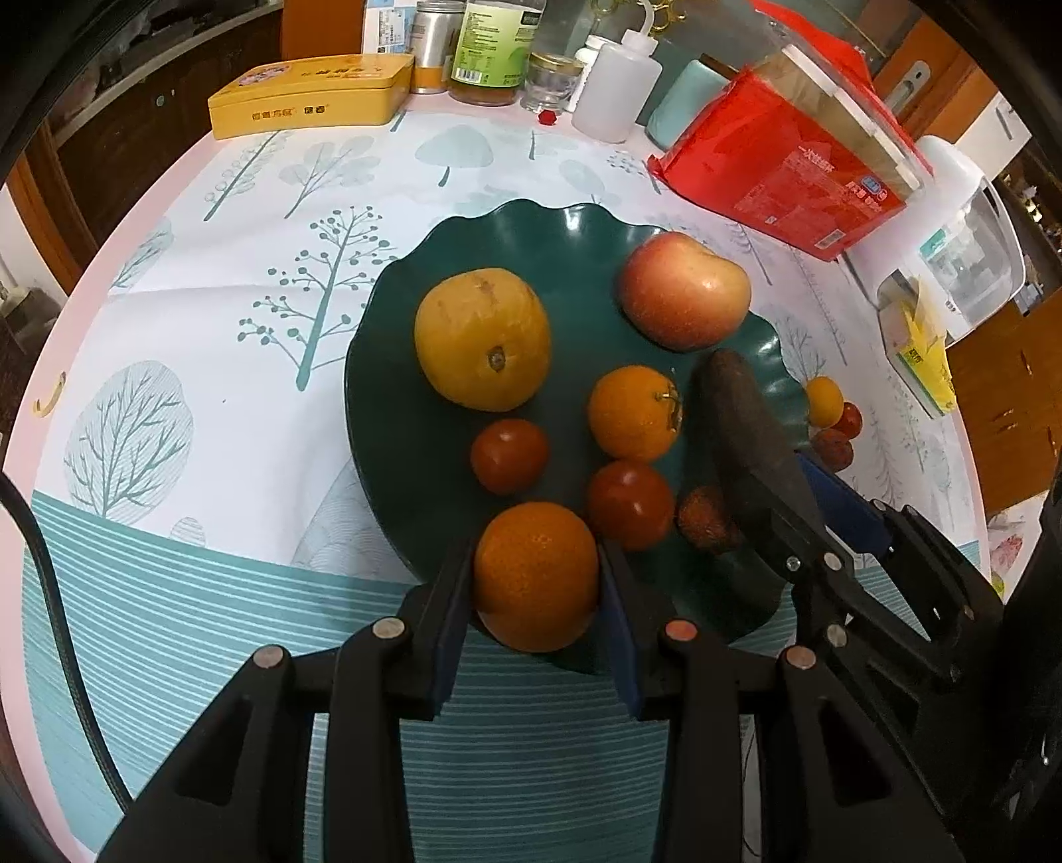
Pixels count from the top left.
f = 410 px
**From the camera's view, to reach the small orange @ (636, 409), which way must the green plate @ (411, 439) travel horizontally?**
right

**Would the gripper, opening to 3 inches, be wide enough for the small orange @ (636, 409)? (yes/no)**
Yes.

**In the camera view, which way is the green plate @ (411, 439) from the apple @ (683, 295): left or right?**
left

